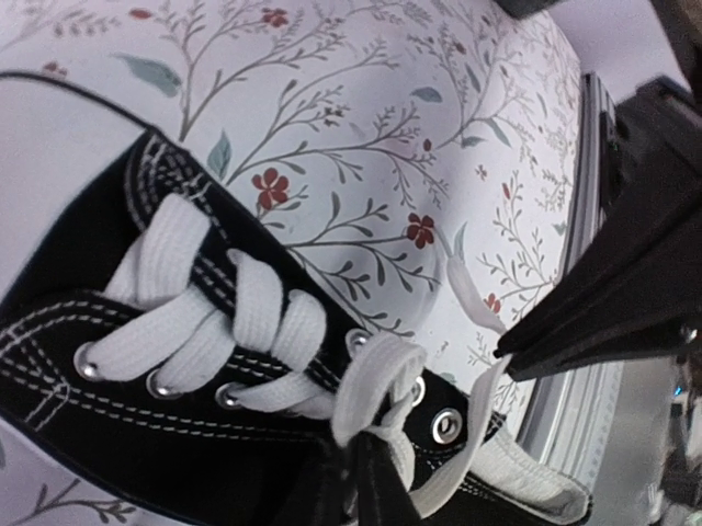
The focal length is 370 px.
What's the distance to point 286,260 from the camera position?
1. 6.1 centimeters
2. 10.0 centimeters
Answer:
2
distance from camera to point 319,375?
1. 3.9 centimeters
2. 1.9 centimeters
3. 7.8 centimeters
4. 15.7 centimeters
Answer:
3
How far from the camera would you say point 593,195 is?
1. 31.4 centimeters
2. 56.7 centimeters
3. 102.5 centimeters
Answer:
1
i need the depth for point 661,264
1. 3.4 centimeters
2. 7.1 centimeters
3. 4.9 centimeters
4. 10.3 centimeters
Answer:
2
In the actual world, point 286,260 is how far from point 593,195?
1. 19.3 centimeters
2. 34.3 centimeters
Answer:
2
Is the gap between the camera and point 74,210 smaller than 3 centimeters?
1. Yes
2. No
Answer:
2
